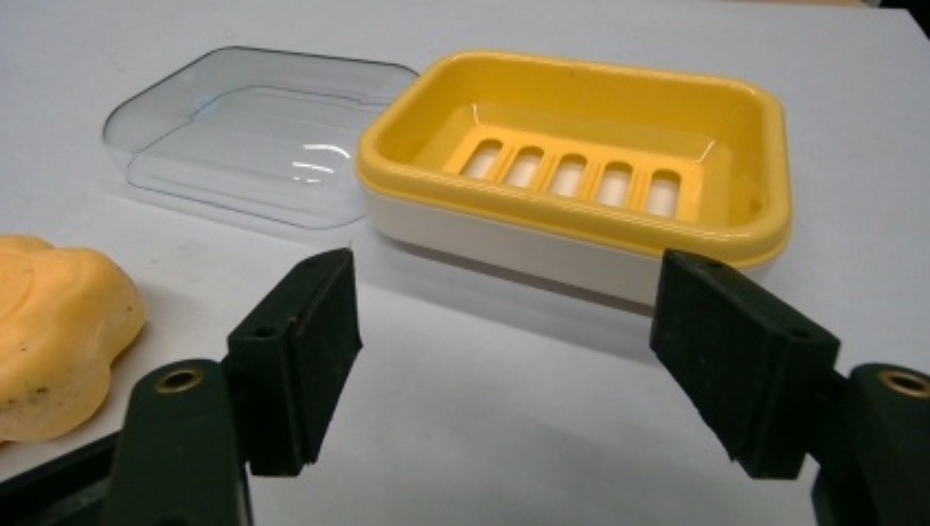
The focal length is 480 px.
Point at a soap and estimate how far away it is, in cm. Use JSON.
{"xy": [55, 329], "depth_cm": 11.8}
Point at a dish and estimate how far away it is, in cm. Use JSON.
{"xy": [582, 165], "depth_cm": 19.0}
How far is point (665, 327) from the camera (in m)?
0.096
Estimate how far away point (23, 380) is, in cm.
11.0
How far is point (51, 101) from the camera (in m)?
0.270
